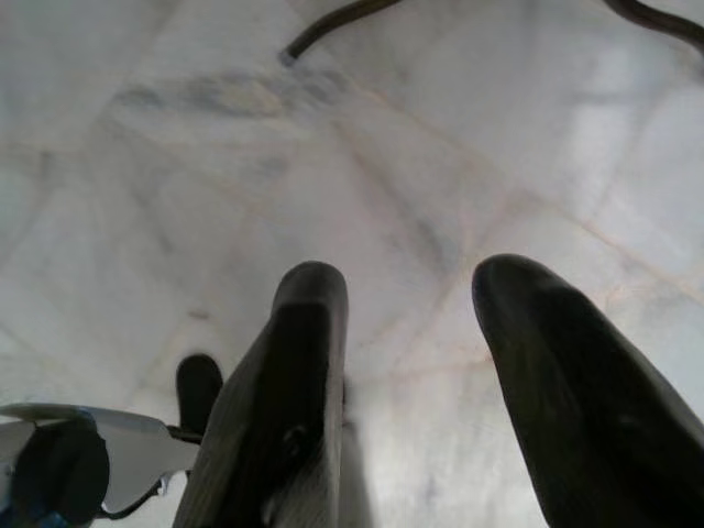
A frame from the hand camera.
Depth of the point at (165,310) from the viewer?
About 67.5 cm.
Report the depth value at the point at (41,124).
About 77.8 cm.
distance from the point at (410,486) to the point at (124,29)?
About 90.7 cm.
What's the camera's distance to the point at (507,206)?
About 65.1 cm.
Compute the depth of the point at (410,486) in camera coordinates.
About 62.8 cm.
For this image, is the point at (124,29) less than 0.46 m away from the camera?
No.
